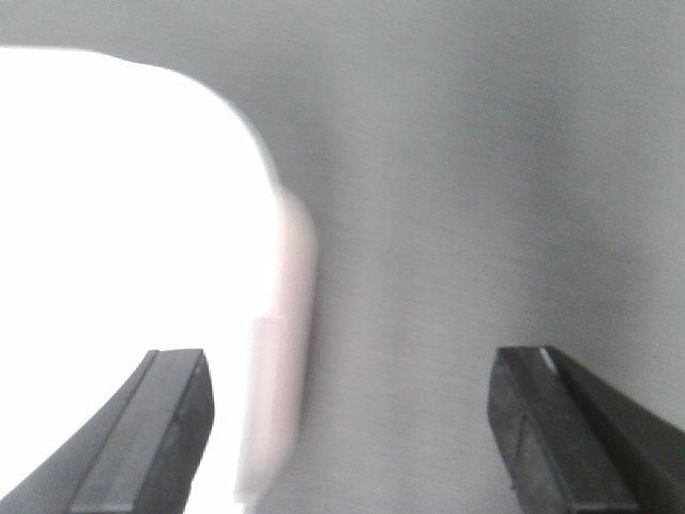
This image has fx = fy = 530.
- viewer distance to pixel (189, 338): 26.2 cm
- pixel (659, 392) range from camera: 28.6 cm
- pixel (211, 63) z distance from camera: 37.0 cm
- pixel (352, 406) observed depth: 32.6 cm
- true distance pixel (504, 230) to pixel (659, 392): 11.8 cm
- distance from camera to pixel (487, 230): 31.4 cm
